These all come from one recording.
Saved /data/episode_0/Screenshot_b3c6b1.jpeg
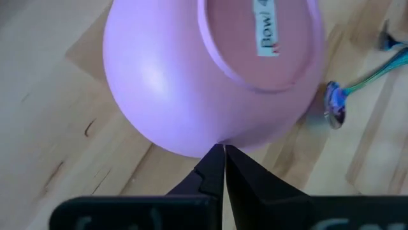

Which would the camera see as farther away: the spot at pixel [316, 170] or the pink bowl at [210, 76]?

spot at pixel [316, 170]

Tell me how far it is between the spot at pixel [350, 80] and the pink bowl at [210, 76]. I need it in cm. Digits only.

22.5

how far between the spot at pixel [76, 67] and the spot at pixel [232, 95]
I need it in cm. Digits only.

12.0

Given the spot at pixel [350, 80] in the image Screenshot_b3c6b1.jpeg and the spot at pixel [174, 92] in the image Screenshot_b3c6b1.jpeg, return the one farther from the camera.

spot at pixel [350, 80] in the image Screenshot_b3c6b1.jpeg

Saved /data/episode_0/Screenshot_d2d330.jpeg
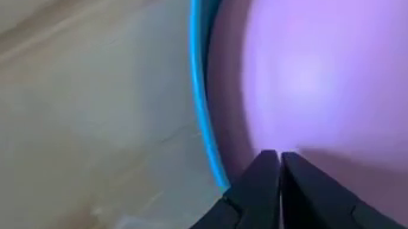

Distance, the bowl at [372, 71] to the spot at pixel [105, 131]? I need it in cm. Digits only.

10.8

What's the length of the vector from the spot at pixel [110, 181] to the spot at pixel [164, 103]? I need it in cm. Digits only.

4.0

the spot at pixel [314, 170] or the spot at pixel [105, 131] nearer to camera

spot at pixel [314, 170]

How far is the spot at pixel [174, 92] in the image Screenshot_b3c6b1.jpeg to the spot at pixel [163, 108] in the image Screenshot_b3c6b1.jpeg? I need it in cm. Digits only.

1.1

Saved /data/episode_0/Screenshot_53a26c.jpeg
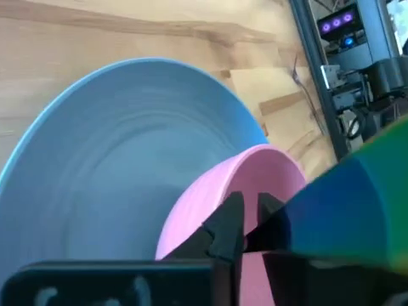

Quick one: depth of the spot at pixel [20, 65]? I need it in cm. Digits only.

17.7

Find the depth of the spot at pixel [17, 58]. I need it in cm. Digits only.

17.6

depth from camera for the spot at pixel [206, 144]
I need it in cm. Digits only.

26.7

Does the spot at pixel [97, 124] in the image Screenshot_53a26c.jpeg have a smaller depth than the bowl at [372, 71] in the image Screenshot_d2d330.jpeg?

Nope.

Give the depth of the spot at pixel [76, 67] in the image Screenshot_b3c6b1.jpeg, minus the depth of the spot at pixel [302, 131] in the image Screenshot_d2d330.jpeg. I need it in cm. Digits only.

4.2

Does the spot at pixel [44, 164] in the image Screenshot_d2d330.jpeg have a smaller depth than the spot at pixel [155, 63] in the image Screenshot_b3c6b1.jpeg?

Nope.

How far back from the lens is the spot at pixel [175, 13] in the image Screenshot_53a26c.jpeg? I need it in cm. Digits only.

31.2

